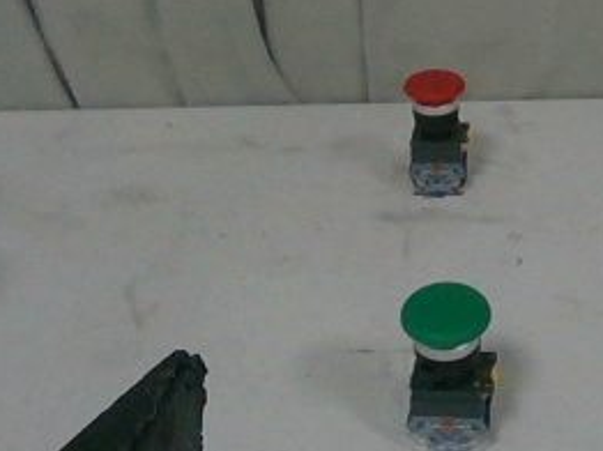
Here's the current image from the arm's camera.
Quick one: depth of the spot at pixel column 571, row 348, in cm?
~46.0 centimetres
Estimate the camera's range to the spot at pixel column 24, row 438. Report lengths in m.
~0.469 metres
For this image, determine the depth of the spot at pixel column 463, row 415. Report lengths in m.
~0.390 metres
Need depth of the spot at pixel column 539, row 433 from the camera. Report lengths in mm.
~418 millimetres
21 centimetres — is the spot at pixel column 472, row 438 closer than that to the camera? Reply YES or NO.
NO
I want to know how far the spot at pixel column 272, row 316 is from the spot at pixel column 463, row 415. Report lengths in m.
~0.153 metres
